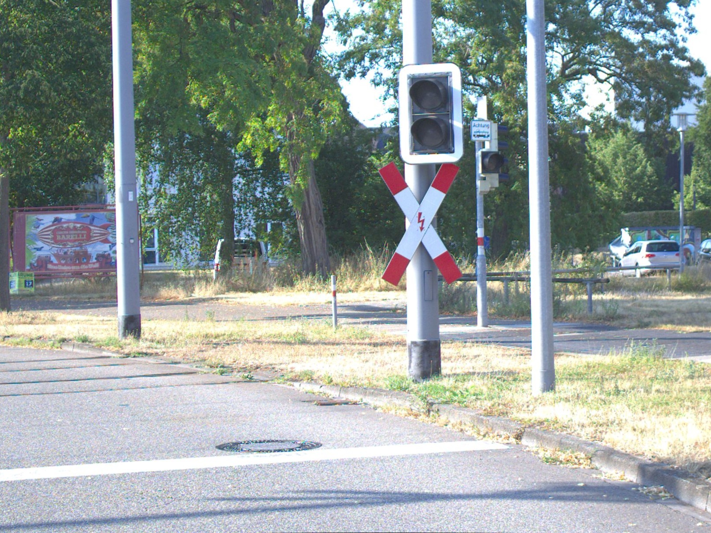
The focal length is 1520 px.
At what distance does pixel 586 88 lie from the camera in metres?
48.3

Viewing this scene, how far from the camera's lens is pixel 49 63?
26.8m

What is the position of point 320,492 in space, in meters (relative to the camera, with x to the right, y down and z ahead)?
(-0.21, 1.36, 9.20)

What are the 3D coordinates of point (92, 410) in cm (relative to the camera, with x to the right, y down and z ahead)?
(-246, 134, 1425)

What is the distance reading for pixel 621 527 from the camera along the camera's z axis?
317 inches

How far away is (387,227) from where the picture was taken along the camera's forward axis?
47.3 m

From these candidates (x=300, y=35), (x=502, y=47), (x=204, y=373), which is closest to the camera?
(x=204, y=373)

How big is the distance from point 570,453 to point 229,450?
2.61 m

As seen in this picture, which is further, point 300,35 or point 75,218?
point 75,218

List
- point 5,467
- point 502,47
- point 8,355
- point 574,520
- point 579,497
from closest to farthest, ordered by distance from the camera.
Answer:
point 574,520, point 579,497, point 5,467, point 8,355, point 502,47

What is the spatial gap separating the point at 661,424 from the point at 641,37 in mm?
35382

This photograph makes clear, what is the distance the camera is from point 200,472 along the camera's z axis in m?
10.1

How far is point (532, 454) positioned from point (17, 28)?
17910 millimetres

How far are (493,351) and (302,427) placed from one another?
8.19 metres

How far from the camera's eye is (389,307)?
3228 centimetres

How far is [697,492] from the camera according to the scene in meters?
8.63

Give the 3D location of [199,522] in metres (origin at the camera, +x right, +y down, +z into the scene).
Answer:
(-0.85, 1.39, 8.34)

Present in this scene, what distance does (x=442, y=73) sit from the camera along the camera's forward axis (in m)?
42.2

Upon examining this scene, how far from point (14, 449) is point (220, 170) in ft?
106

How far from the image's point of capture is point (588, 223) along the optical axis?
42439mm

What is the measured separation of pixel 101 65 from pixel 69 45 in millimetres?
825

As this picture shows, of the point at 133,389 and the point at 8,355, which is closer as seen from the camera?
the point at 133,389

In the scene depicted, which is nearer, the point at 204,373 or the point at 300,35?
the point at 204,373
